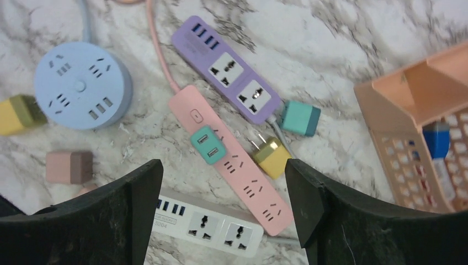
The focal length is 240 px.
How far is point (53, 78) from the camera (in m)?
0.289
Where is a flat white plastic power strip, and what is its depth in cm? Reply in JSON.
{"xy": [207, 223], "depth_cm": 31.3}
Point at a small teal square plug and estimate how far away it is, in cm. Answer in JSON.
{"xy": [207, 144], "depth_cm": 26.3}
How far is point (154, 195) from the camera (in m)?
0.130
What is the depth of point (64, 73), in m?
0.290
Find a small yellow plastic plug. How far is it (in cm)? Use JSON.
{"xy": [271, 156], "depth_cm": 31.7}
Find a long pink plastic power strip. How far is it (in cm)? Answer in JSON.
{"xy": [243, 188], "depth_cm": 31.6}
